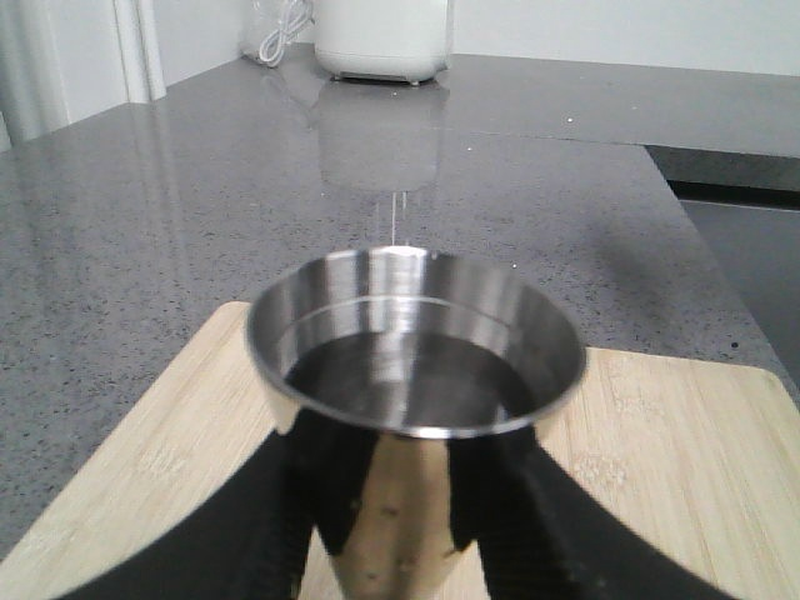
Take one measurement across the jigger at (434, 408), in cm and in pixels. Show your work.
True size: about 4.3 cm
Endpoints: (289, 454), (584, 361)
Size in pixels = sqrt((584 - 289)^2 + (454 - 361)^2) = 309 px
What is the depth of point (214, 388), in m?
0.261
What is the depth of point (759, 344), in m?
0.346
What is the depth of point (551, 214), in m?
0.508
